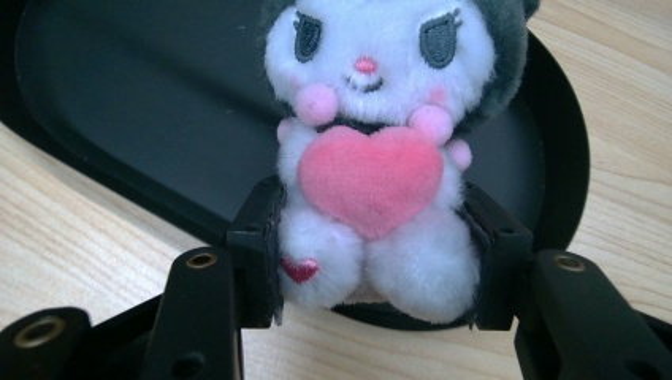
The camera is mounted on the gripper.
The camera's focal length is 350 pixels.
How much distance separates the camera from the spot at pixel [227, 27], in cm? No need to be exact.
18 cm
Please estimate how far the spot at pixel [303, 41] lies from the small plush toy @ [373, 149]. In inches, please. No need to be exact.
1 in
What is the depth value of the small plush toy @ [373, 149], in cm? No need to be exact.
7 cm
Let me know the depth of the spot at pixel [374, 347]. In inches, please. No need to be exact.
6 in
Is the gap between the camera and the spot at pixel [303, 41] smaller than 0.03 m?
Nope
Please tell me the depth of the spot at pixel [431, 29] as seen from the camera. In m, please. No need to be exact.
0.07 m
